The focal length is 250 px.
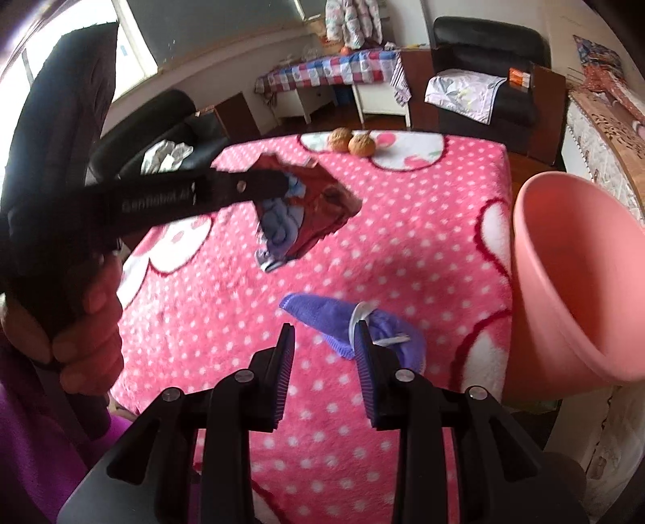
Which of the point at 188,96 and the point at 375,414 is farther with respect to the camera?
the point at 188,96

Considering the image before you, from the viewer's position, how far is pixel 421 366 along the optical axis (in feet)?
0.430

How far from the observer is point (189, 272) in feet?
0.875

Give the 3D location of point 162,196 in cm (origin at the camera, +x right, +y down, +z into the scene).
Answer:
(-5.4, -2.3, 6.8)

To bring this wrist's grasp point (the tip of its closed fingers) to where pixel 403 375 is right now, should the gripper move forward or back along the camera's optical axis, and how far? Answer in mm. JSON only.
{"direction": "back", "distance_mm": 52}

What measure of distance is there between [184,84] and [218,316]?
1.890 m

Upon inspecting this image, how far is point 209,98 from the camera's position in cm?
141.7

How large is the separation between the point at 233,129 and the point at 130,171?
685 millimetres

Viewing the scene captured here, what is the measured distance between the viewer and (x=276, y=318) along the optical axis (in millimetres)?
197

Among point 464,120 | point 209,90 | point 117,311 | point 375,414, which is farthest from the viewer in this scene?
point 209,90

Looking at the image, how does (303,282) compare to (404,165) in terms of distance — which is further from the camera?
(404,165)

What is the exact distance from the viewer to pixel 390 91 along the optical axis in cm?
122.4

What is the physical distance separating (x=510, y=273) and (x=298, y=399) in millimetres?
182

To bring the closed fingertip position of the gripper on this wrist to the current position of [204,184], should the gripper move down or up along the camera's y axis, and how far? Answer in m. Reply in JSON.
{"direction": "up", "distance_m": 0.067}

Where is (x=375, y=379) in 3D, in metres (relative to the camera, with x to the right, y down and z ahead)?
(0.018, 0.040, 0.079)

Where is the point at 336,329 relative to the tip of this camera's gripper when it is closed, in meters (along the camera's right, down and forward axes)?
(0.007, 0.004, 0.026)

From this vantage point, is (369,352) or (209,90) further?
(209,90)

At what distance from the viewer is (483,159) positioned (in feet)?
0.782

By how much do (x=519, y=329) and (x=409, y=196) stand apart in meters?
0.169

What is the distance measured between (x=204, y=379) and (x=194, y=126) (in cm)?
148.1

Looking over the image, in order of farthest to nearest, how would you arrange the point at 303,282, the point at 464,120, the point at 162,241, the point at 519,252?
the point at 464,120 > the point at 162,241 > the point at 303,282 > the point at 519,252

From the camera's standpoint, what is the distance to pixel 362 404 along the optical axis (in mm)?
138

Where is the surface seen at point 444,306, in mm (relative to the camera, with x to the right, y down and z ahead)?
(86, 29, 162)

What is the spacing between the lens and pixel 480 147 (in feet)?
0.818

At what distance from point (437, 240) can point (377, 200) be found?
0.268ft

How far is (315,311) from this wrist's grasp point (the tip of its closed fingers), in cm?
3.3

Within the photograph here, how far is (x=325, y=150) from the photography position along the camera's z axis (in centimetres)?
34.6
